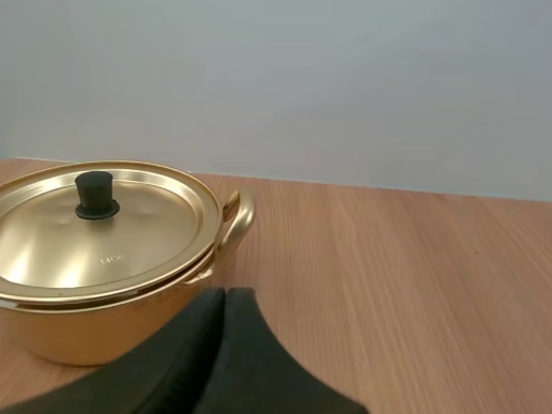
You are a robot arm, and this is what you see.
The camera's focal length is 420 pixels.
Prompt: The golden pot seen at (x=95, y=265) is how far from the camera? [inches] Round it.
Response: Somewhere near 9 inches.

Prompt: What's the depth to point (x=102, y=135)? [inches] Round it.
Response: Its depth is about 19 inches.

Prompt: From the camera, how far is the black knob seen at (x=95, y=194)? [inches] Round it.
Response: The camera is 11 inches from the black knob seen at (x=95, y=194).

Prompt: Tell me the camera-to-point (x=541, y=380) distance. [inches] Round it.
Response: Its depth is about 11 inches.

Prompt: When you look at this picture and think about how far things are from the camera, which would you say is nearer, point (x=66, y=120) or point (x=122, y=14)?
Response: Looks like point (x=122, y=14).

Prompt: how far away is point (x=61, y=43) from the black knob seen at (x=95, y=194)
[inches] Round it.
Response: Somewhere around 10 inches.

